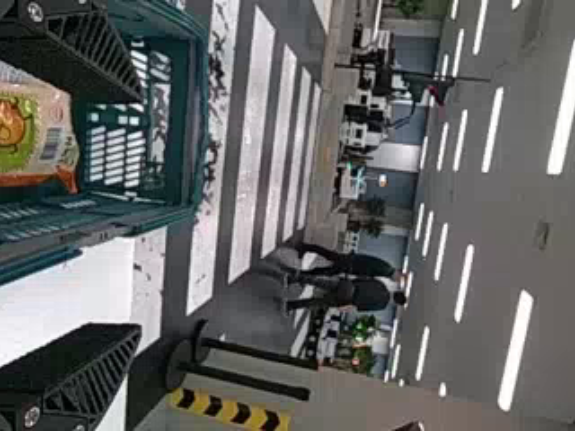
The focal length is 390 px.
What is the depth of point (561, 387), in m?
2.948
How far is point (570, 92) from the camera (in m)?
3.508
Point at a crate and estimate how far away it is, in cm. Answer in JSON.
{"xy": [29, 225], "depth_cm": 30.9}
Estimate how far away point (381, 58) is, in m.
8.474
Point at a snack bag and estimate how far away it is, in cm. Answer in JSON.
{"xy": [18, 139], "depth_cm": 31.1}
